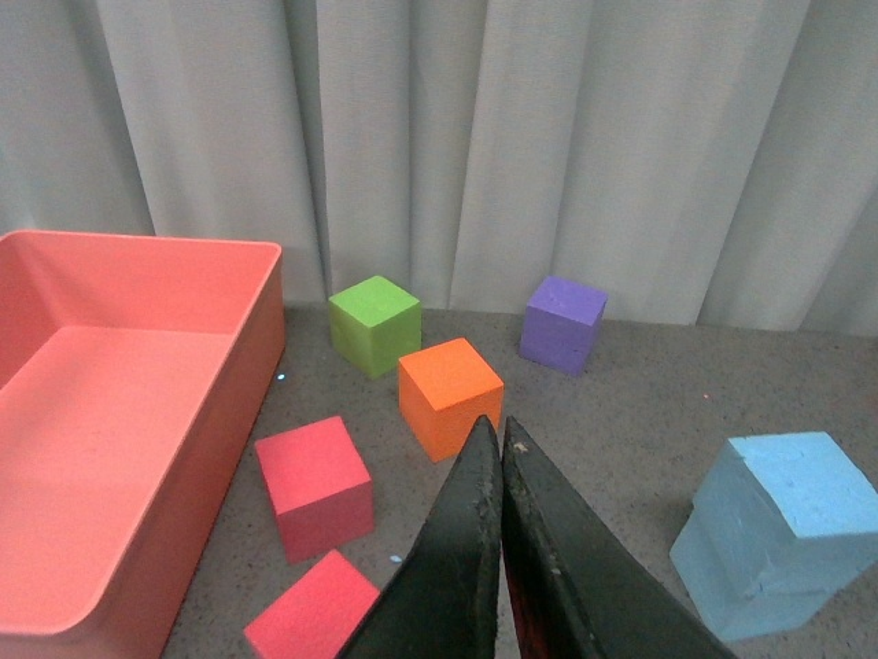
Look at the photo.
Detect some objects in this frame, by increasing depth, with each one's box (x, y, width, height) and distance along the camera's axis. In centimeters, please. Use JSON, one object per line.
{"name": "light blue cube", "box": [671, 432, 207, 209], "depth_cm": 26.3}
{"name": "red cube", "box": [244, 551, 135, 108], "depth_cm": 27.0}
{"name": "red cube", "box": [255, 416, 120, 148], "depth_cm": 33.3}
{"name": "orange cube", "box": [399, 338, 104, 123], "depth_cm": 40.6}
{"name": "green cube", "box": [329, 276, 92, 103], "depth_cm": 47.2}
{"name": "gray curtain", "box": [0, 0, 878, 335], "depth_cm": 48.1}
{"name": "purple cube", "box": [520, 276, 88, 99], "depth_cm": 49.2}
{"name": "pink plastic bin", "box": [0, 232, 284, 427], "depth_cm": 49.3}

